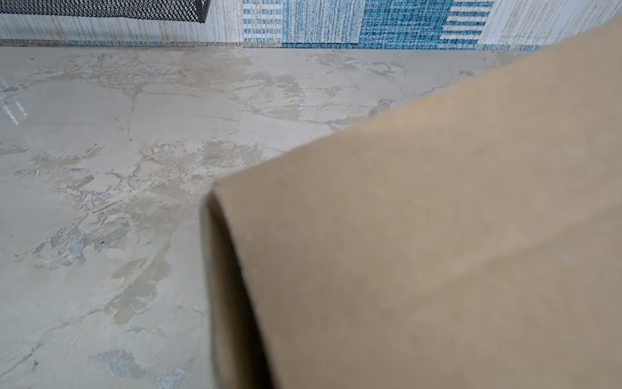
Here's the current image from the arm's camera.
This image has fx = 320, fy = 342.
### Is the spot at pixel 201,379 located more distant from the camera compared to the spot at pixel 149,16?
no

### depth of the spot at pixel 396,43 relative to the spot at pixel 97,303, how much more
approx. 13.8 inches

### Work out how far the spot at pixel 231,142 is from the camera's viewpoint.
approx. 14.8 inches

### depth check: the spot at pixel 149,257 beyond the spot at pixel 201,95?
no

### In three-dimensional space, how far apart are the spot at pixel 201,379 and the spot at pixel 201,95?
approx. 13.1 inches

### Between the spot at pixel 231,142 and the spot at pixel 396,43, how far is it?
approx. 14.7 inches

